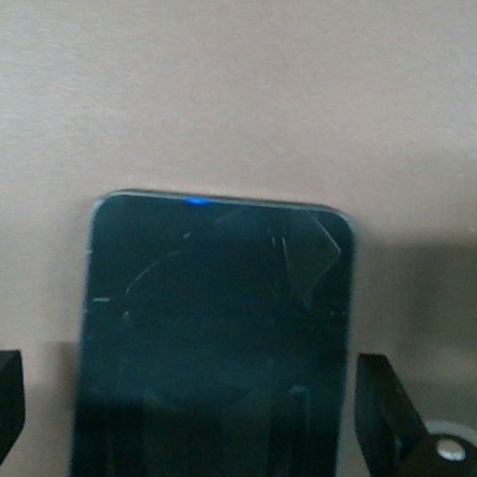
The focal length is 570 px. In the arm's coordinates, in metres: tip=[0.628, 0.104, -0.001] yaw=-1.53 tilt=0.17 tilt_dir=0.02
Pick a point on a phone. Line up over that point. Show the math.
Phone: pixel (211, 343)
Going straight down, the gripper lands at: (194, 367)
Error right in the picture ≈ 0.005 m
Error up in the picture ≈ 0.009 m
Picture right, in the arm's axes = (cos(yaw), sin(yaw)) = (cos(-1.53), sin(-1.53)) = (0.041, -0.999)
Picture up, in the arm's axes = (-sin(yaw), cos(yaw)) = (0.999, 0.041)
Move = error right × picture right + error up × picture up = 0.005 × (0.041, -0.999) + 0.009 × (0.999, 0.041) = (0.009, -0.005) m
Goal = tip + move = (0.628, 0.104) + (0.009, -0.005) = (0.637, 0.099) m
Distance to move = √(0.009² + (-0.005)²) = 0.010 m
Lined up to begin with (within 0.02 m)? 0.010 < 0.02, so yes
